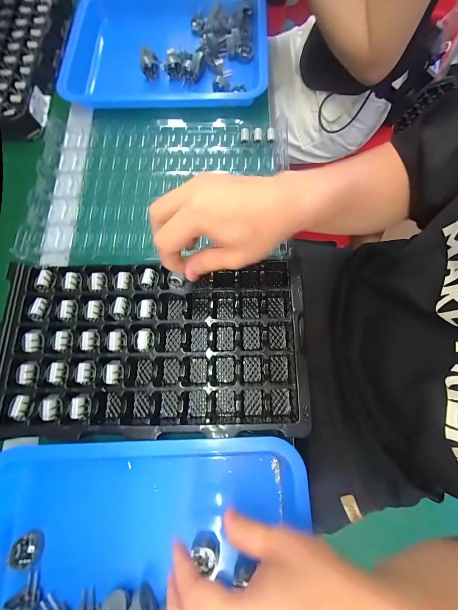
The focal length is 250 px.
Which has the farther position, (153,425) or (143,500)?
(143,500)

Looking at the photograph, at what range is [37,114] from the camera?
431 millimetres

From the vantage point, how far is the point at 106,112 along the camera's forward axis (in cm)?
41.6

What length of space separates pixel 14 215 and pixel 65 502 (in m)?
0.51

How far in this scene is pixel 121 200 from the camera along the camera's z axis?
37.0cm

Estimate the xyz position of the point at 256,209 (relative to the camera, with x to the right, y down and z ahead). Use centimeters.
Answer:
(2.3, -7.8, 19.8)

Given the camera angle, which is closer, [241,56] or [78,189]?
[78,189]

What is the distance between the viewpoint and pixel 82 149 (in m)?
0.39

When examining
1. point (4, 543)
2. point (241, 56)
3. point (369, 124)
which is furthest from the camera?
point (369, 124)

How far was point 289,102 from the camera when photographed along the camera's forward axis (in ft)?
1.92

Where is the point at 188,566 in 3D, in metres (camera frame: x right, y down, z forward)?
(-0.031, 0.202, 0.202)

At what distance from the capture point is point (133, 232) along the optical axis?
0.35m

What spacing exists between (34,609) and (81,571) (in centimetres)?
4.0

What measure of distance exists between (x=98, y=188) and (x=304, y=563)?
47.5 cm

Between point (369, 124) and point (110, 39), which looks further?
point (369, 124)

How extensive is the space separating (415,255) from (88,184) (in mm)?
455

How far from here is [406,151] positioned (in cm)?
25.6

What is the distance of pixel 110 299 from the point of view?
32.1 cm

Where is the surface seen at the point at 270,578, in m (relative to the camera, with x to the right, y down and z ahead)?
(0.029, 0.187, 0.176)

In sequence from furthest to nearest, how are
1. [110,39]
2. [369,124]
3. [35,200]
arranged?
[369,124], [110,39], [35,200]

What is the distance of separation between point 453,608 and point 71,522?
0.36 m

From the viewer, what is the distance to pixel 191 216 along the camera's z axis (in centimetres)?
19.2

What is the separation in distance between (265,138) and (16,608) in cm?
60.7
